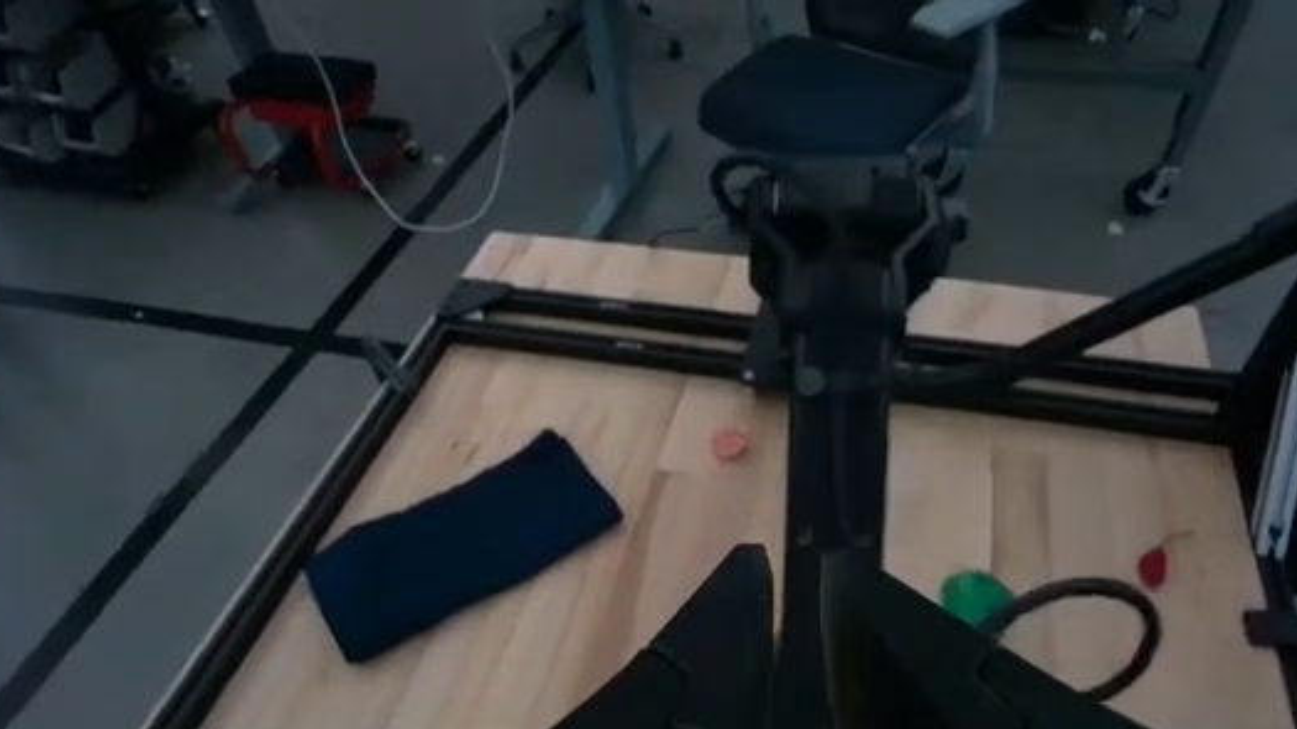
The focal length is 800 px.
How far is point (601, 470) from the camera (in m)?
0.69
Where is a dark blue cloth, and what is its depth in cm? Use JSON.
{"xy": [423, 559], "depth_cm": 61.5}
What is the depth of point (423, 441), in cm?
72.1
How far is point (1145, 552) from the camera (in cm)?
62.0
